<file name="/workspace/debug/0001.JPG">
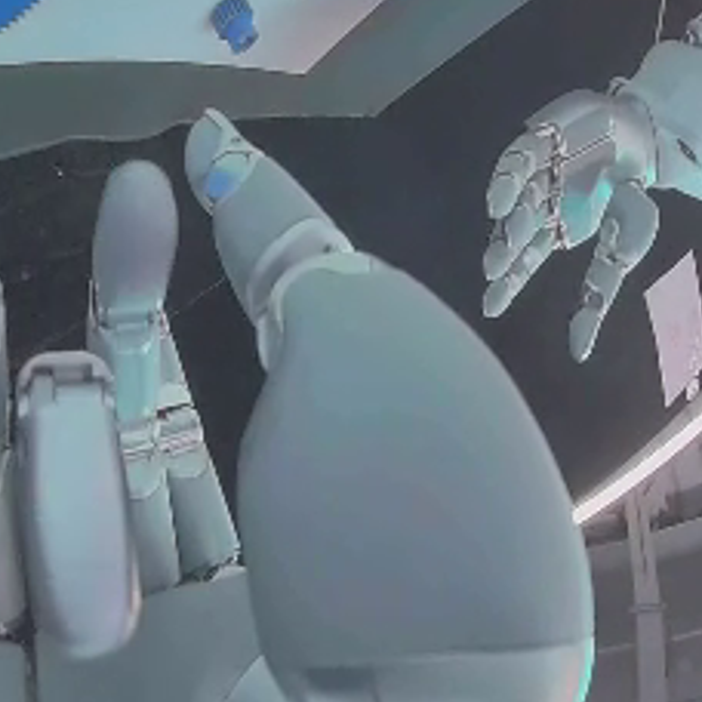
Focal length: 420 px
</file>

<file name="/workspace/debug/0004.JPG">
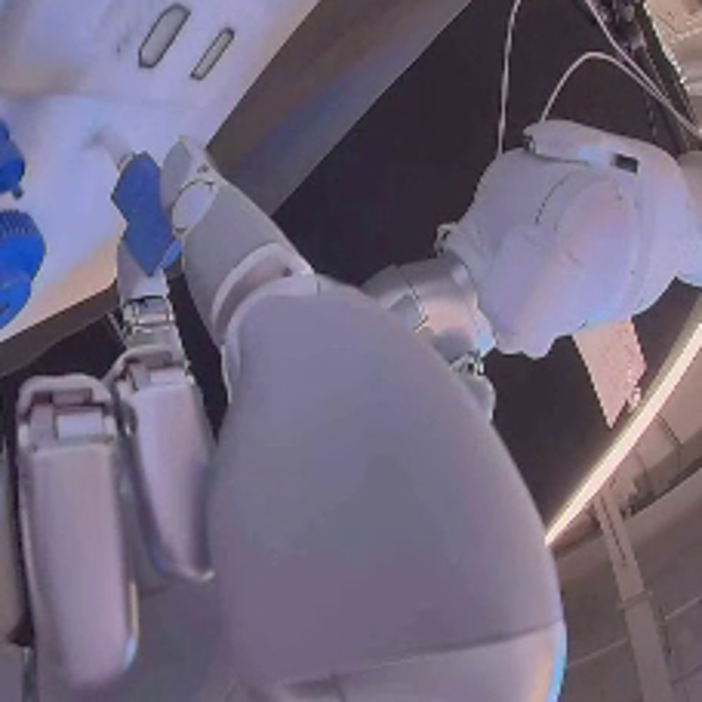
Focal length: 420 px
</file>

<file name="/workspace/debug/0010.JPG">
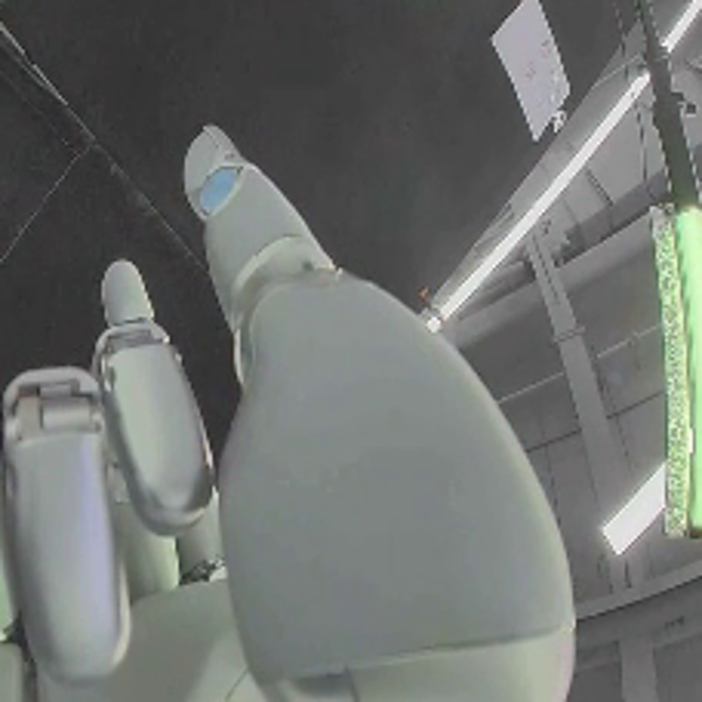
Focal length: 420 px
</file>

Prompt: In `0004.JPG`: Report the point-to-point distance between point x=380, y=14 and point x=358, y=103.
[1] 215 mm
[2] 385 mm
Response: [1]

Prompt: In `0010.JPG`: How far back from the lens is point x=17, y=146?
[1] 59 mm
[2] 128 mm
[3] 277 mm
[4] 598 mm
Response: [4]

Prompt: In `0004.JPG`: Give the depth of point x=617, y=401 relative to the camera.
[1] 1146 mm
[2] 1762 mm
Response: [1]

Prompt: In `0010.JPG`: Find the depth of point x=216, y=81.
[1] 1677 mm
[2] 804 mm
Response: [2]

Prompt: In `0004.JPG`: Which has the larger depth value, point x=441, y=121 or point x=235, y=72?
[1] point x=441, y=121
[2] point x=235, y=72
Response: [1]

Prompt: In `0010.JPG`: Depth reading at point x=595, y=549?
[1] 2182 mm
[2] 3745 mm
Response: [1]

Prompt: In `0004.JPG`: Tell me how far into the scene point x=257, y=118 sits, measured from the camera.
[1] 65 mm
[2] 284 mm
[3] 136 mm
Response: [2]

